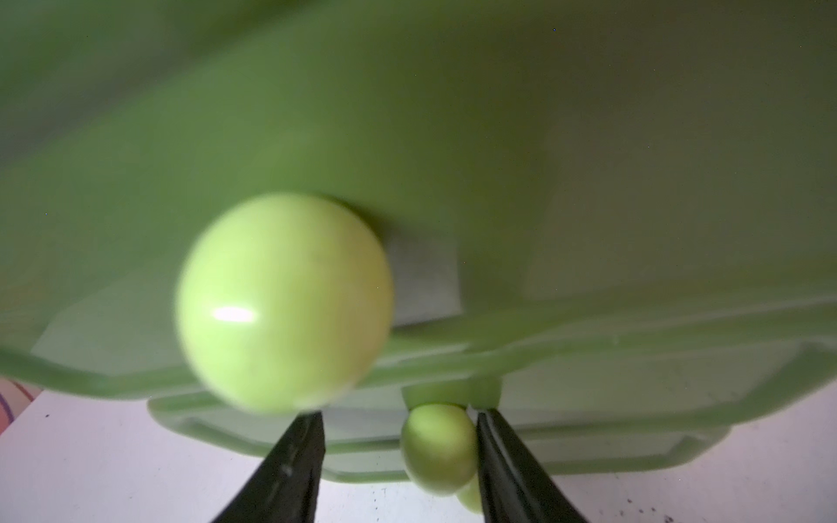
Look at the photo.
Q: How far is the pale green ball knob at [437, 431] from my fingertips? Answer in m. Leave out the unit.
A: 0.017
